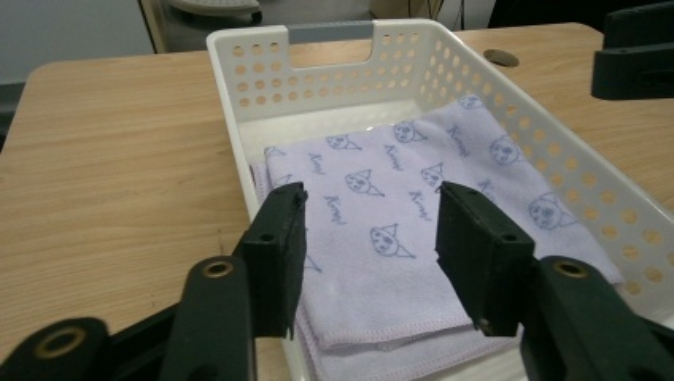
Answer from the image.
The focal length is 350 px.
1. What's the distance from my viewpoint to the point at (325, 300) (metres)?
0.178
2. closer to camera: the point at (480, 23) or the point at (447, 189)?
point at (447, 189)
3. From where this photo was taken, how far away is the point at (657, 89) (metres)?
0.159
4. how far apart the point at (23, 177) and the point at (447, 189)
In metres, please.
0.314
5. What's the range from the camera to the point at (23, 177) (metres)?
0.259
6. Report the depth value at the point at (635, 126). In metres, please.
0.389
7. Let me know the depth of the point at (77, 175). In metres, please.
0.265
